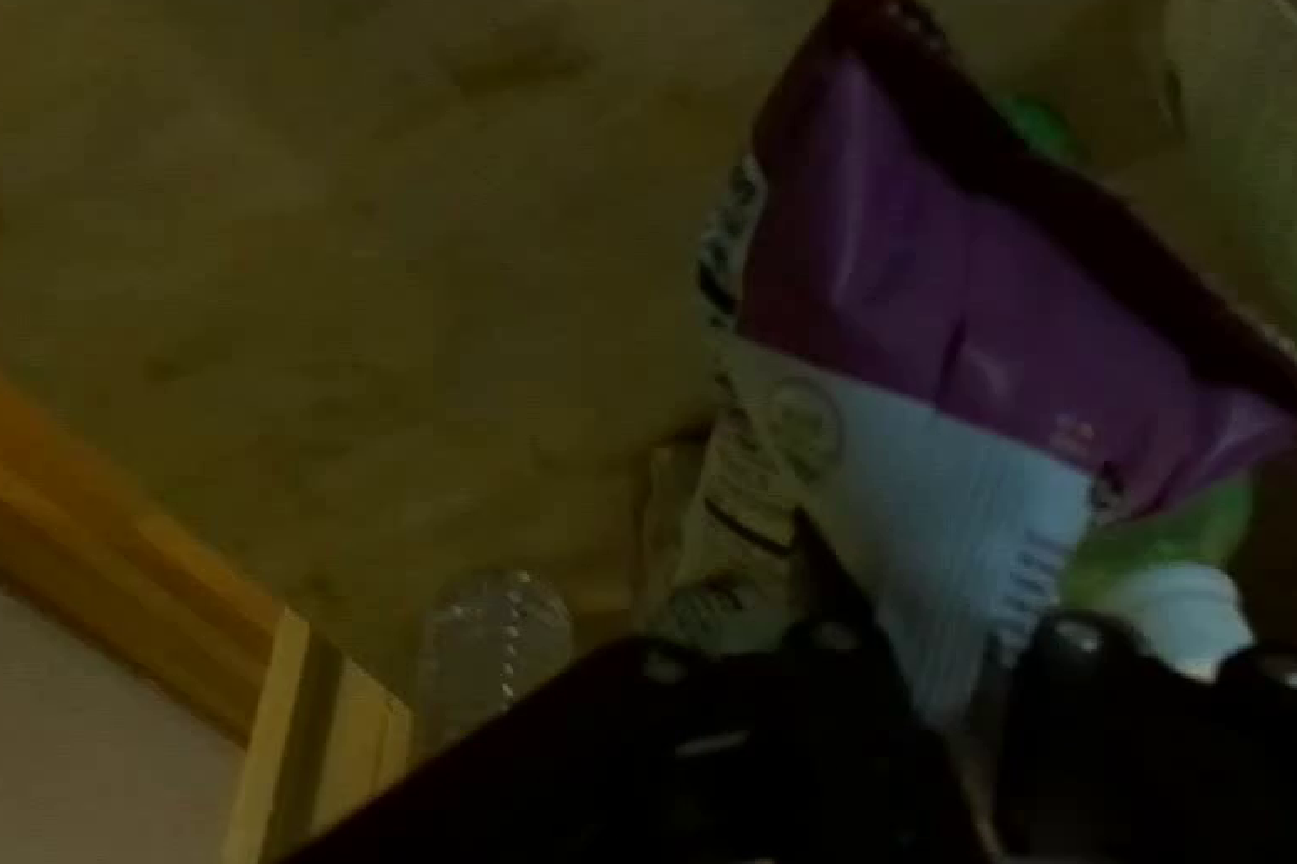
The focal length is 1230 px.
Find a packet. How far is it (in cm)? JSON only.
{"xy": [1002, 378], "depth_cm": 12.8}
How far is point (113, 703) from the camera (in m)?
1.55
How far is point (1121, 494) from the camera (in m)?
0.13
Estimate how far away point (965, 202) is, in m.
0.13
